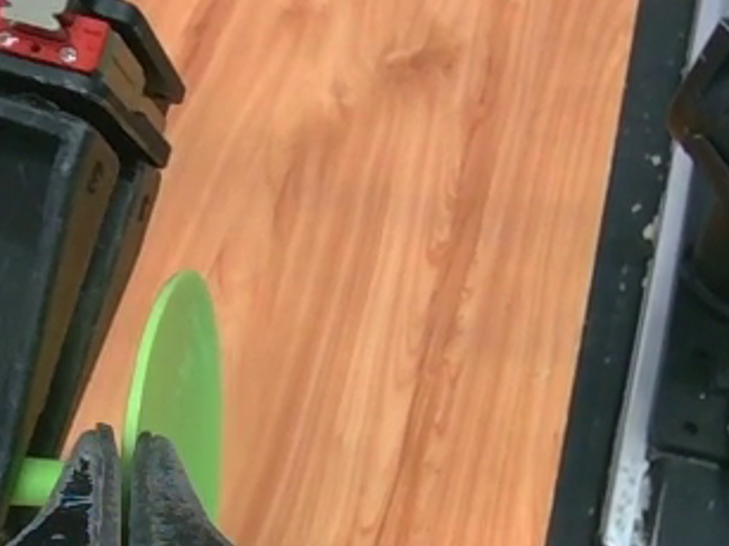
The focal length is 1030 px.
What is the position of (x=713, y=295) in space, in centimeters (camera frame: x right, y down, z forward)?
(15.6, 1.2, 51.8)

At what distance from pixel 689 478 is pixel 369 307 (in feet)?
0.54

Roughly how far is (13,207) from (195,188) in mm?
434

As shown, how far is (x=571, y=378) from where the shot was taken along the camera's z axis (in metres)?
0.51

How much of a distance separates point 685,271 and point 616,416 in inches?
3.17

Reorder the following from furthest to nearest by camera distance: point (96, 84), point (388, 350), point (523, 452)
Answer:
point (388, 350), point (523, 452), point (96, 84)

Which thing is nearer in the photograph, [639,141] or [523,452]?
[523,452]

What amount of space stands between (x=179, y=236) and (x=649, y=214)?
24.5 centimetres

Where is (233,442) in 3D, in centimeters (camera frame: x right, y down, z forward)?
(-6.3, 8.2, 49.2)

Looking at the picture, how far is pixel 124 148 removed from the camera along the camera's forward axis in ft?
0.58

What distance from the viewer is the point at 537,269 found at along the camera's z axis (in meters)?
0.55

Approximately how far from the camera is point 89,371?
18.1 cm

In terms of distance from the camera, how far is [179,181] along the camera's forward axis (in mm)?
592

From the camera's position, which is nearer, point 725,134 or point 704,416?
point 725,134

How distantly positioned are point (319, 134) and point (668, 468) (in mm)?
262

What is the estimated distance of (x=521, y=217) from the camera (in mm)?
570

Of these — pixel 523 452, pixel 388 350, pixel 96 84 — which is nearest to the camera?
pixel 96 84

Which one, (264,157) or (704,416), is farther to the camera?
(264,157)

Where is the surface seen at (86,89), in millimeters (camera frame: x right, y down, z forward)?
(-40, -27, 146)

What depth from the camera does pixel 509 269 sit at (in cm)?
55.0

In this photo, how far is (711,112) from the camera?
441 mm

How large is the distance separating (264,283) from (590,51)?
0.24 m

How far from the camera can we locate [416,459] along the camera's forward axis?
48.6cm
